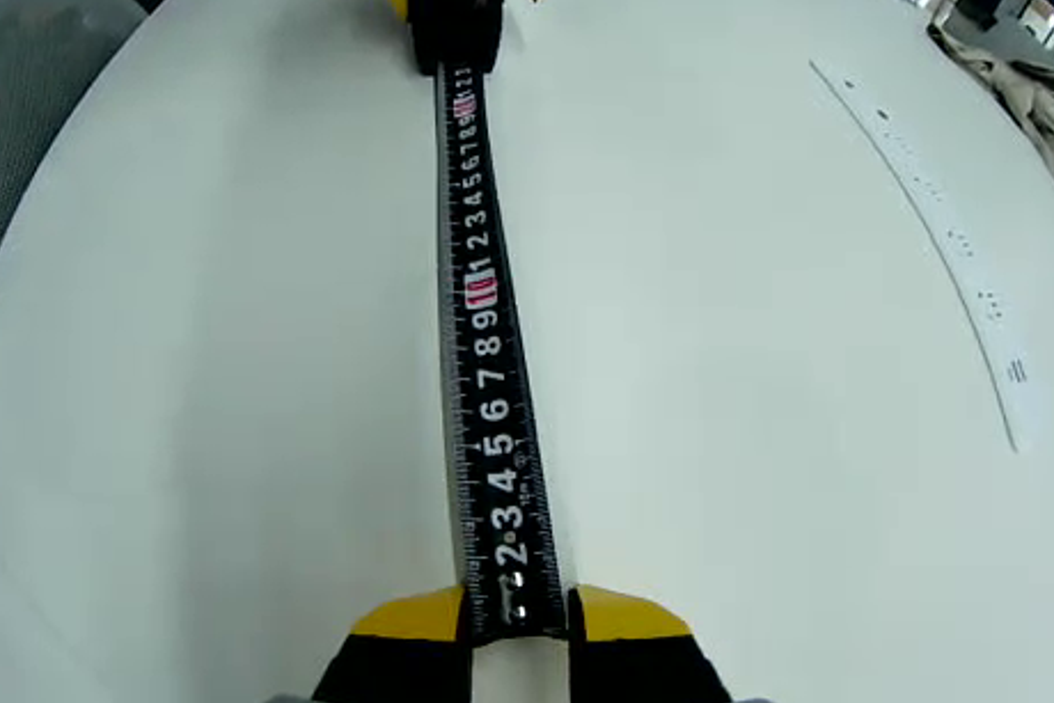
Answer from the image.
camera range to the tape measure - 115mm.
width across the tape measure - 24mm.
